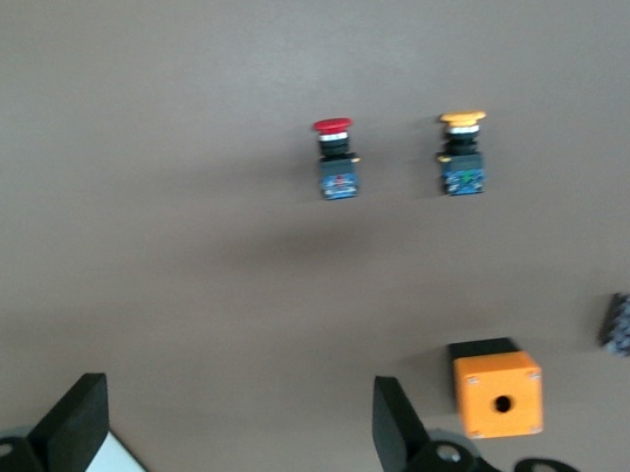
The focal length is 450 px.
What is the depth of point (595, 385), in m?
0.517
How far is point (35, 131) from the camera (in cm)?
48.7
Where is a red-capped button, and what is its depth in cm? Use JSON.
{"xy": [330, 127], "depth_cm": 43.6}
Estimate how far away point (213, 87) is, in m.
0.462
